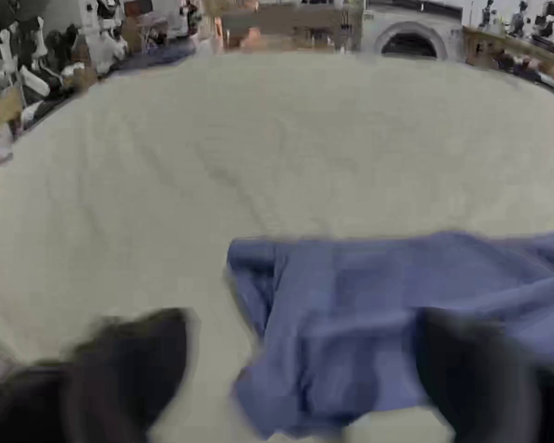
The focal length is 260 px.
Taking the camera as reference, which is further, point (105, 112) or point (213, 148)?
point (105, 112)

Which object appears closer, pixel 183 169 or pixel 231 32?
pixel 183 169

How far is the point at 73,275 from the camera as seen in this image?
218mm

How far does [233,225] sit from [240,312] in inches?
3.53

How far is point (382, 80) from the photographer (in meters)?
0.569

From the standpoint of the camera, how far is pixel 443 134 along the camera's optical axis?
1.183ft

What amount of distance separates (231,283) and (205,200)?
10.8 cm

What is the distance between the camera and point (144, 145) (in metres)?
0.378

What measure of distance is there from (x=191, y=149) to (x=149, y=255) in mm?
181

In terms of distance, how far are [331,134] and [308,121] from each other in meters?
0.055

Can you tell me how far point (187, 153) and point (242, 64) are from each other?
53.2cm

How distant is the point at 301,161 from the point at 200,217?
0.140m

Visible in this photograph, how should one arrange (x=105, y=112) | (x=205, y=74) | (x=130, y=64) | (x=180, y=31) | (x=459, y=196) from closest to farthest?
1. (x=459, y=196)
2. (x=105, y=112)
3. (x=205, y=74)
4. (x=130, y=64)
5. (x=180, y=31)

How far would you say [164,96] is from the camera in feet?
1.756

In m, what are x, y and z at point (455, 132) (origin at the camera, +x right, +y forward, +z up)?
(0.305, 0.365, 0.146)

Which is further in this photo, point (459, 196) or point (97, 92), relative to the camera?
point (97, 92)

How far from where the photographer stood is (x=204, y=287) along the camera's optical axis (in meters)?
0.211

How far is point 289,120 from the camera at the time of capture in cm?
40.2

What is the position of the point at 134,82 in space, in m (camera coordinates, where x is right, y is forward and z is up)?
(-0.457, 0.675, 0.418)

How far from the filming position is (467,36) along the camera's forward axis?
0.981 meters

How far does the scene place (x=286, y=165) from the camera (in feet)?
1.038

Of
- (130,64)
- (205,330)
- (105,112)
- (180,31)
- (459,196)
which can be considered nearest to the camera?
(205,330)

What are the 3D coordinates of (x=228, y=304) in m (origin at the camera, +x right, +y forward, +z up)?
(-0.038, 0.200, -0.065)
